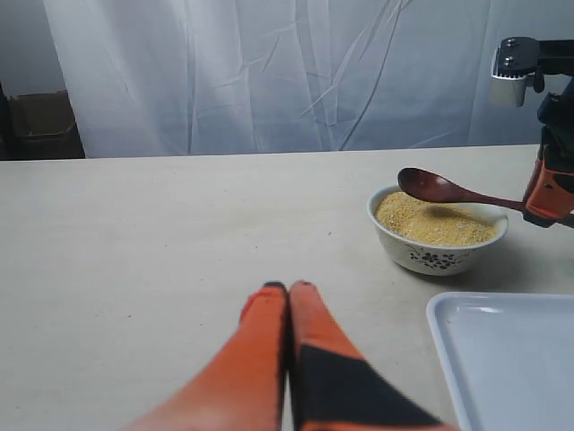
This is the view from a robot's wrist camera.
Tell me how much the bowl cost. Can't tell from the photo.
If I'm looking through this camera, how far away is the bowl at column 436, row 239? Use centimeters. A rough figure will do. about 44cm
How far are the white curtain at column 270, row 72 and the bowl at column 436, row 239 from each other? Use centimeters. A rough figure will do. about 46cm
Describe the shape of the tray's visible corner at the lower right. The tray's visible corner is rounded.
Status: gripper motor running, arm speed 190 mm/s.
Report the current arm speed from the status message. 190 mm/s.
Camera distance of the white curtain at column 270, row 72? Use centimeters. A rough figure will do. about 77cm
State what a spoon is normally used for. Scooping, stirring or serving food.
